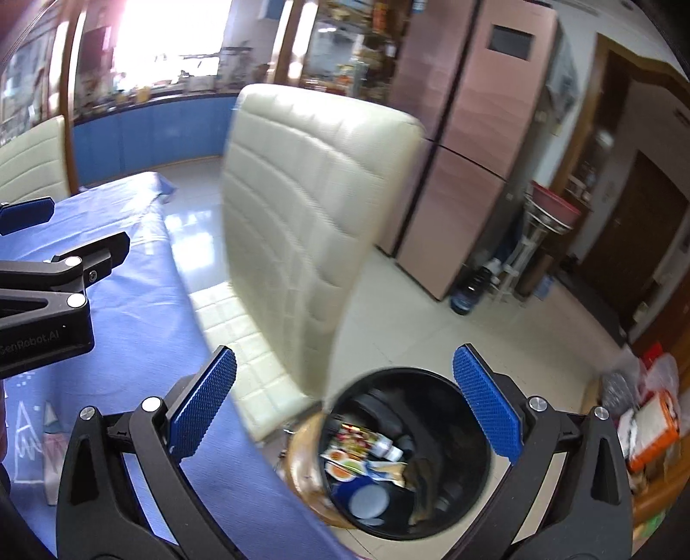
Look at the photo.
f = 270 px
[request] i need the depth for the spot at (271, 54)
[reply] 242.0 cm
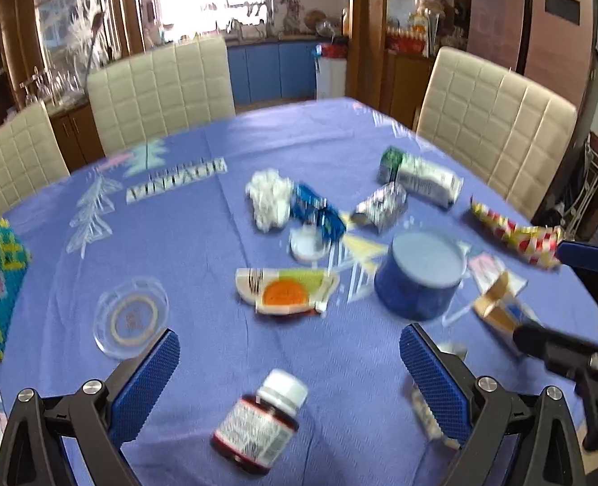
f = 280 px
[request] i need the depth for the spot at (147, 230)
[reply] 31.2 cm
